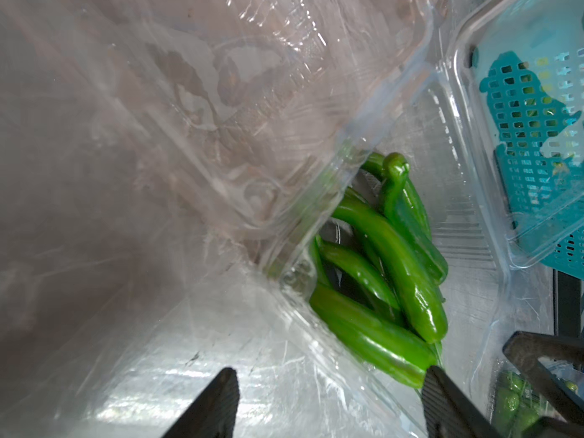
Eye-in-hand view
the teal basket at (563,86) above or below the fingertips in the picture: Above
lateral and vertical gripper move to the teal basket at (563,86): Right by 18 cm and up by 8 cm
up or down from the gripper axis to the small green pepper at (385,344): Down
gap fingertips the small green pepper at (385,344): 5 cm
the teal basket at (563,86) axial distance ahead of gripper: 18 cm
